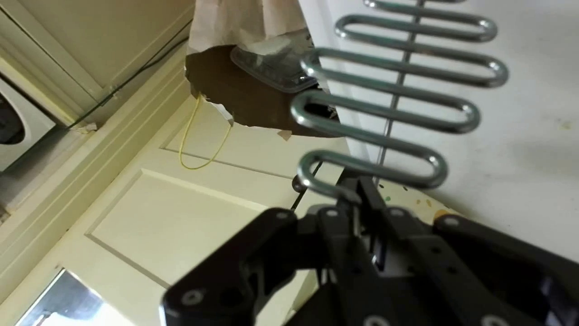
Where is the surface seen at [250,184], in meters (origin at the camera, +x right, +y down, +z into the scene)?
(-0.114, 0.055, 0.913)

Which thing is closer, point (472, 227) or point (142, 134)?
point (472, 227)

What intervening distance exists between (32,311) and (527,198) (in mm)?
1239

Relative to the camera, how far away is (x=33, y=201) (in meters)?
1.085

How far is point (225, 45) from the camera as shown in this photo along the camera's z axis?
0.535m

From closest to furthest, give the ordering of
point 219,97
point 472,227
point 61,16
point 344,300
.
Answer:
point 344,300 → point 472,227 → point 219,97 → point 61,16

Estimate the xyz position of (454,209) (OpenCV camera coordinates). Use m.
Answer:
(0.159, 0.045, 0.324)

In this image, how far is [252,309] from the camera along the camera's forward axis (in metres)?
0.089

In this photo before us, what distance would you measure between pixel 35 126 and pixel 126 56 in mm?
418

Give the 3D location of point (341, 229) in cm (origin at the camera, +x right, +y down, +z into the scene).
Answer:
(1.7, 2.2, 11.3)

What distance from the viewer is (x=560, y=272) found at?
0.308 feet

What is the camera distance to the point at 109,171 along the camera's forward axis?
1212 mm

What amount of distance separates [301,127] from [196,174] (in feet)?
1.760

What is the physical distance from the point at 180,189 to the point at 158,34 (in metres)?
0.785

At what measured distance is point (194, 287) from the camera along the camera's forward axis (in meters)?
0.088

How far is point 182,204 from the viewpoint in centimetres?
99.0

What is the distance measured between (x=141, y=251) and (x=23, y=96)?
73.7 cm

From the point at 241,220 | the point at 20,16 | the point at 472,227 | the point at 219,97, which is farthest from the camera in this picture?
the point at 20,16

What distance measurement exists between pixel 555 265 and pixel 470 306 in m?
0.044

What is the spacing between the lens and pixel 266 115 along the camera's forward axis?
2.018 feet

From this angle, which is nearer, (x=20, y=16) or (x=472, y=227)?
(x=472, y=227)

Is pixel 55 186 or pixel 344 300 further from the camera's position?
pixel 55 186

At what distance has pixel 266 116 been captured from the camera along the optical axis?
24.21 inches
